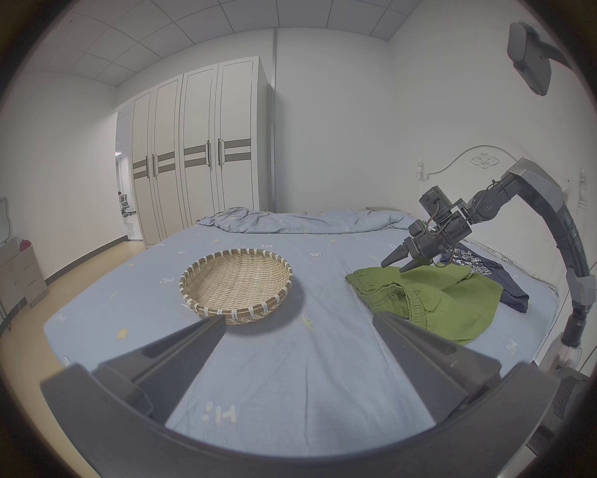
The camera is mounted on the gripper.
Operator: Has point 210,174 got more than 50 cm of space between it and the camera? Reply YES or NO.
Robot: YES.
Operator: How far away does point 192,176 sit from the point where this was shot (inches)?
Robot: Roughly 50.7 in from the viewpoint.
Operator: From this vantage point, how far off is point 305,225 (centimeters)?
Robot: It's about 95.1 cm away.
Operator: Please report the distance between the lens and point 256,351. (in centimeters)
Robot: Looks like 25.1 cm.
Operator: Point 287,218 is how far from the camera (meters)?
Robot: About 1.016 m.
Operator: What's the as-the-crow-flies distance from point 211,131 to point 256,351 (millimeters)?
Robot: Somewhere around 1626 mm.
